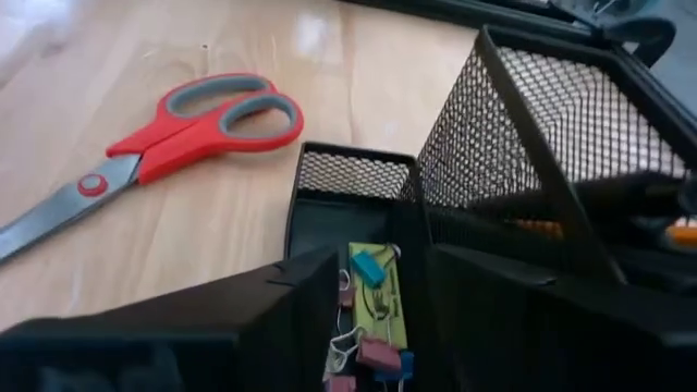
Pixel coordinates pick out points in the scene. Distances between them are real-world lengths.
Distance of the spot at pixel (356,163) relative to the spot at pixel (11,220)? It comes to 14.4 cm.
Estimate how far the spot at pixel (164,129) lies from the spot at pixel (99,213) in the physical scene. Roughly 5.0 cm.
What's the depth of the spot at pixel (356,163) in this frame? 16.2 cm, roughly.
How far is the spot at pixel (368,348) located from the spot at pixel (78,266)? Roughly 11.7 cm.
